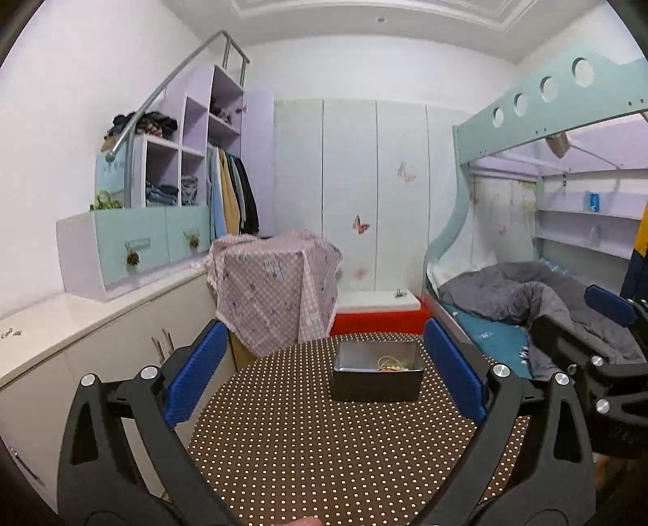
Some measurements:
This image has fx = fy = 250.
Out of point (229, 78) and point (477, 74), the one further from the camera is point (477, 74).
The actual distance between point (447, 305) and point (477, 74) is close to 193 cm.
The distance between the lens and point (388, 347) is 41 cm.
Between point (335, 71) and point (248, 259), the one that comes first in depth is point (248, 259).
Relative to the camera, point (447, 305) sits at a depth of 135 cm.
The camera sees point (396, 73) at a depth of 153 cm.
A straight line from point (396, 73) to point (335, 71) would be 47 cm long.
